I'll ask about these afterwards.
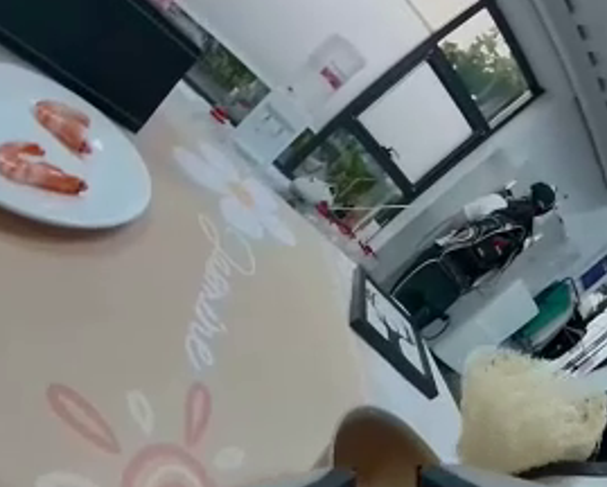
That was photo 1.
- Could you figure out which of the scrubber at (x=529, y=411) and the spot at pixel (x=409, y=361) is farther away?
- The spot at pixel (x=409, y=361)
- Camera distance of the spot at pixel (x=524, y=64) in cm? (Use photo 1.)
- 250.3 centimetres
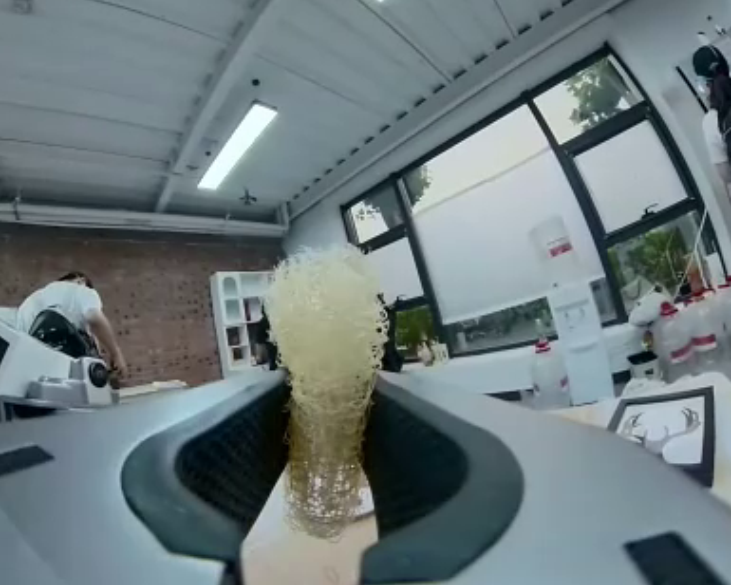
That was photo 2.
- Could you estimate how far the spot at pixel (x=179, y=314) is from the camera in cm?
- 305.1 centimetres
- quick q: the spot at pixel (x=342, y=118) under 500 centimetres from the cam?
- Yes
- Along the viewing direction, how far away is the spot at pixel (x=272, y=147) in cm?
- 263.2 centimetres
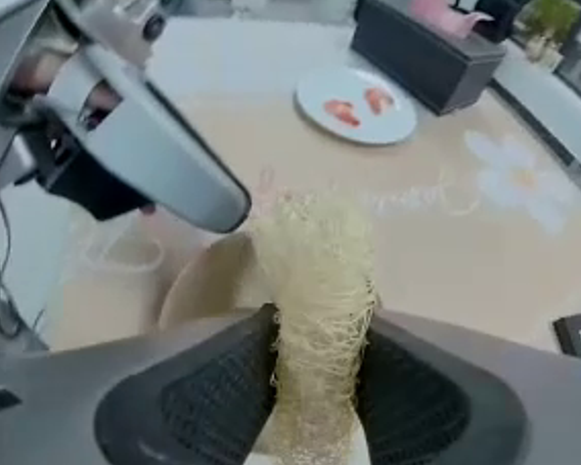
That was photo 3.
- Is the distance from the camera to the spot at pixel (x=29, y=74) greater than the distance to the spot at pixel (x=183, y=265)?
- No
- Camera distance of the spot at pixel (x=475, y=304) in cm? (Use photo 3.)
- 24.1 centimetres
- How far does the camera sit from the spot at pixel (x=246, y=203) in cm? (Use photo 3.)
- 14.8 centimetres
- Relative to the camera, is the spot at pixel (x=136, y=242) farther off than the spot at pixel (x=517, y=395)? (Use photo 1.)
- Yes
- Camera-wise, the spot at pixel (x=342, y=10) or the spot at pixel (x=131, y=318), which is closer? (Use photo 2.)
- The spot at pixel (x=342, y=10)
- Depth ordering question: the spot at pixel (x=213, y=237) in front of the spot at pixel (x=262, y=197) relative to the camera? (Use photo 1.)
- Yes
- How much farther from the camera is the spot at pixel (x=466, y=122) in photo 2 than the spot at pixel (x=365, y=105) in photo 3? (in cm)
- 227.8 centimetres
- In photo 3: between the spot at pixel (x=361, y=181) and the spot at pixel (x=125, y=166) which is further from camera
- The spot at pixel (x=361, y=181)
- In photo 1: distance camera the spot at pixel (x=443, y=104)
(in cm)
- 267.4 centimetres
